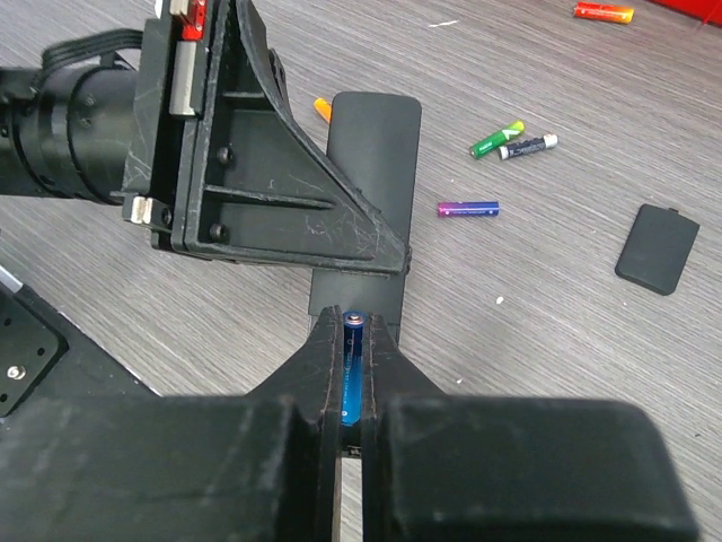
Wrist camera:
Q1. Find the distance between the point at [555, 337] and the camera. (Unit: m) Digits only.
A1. 0.292

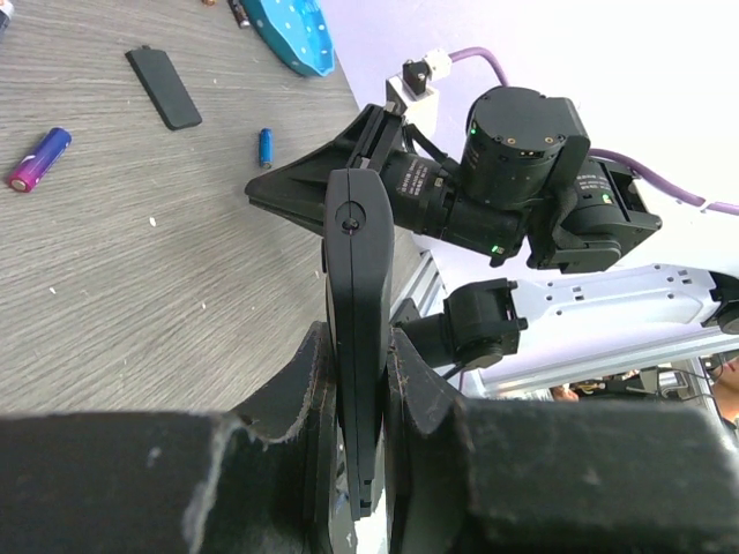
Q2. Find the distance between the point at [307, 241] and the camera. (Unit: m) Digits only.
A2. 0.448

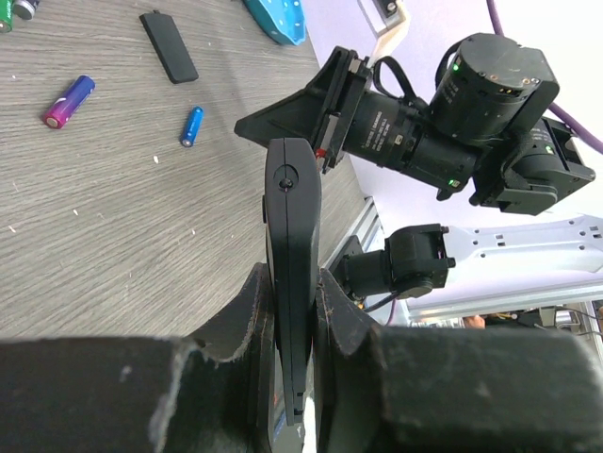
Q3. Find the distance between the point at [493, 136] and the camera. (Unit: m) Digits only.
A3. 0.270

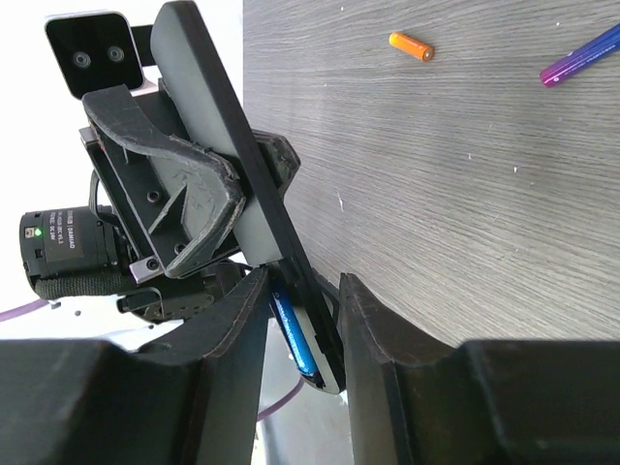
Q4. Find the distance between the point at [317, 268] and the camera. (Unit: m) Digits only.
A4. 0.467

